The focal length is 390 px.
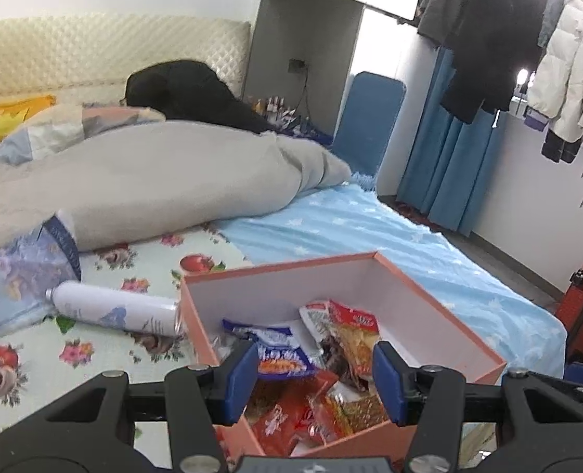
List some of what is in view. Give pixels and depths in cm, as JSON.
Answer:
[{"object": "white spray can", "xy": [114, 309], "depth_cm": 52.9}]

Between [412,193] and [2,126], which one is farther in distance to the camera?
[412,193]

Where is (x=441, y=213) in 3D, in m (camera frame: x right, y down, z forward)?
(1.005, -0.161, 2.480)

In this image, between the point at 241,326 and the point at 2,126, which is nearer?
the point at 241,326

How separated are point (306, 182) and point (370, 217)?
0.207 metres

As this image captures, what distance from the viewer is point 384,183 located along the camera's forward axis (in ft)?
8.719

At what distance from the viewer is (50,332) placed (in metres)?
0.506

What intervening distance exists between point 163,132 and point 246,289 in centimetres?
63.7

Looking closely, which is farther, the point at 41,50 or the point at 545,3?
the point at 41,50

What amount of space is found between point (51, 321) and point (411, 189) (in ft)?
8.254

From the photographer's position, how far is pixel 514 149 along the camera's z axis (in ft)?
6.910

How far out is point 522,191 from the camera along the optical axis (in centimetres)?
211.3

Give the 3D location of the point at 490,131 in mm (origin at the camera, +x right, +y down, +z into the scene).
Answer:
(1215, -666, 2122)

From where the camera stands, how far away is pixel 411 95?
2.346m

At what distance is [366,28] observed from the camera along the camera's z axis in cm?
190.0

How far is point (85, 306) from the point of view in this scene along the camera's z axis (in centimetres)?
52.4

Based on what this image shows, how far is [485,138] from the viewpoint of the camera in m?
2.154

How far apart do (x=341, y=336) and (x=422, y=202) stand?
7.410 feet
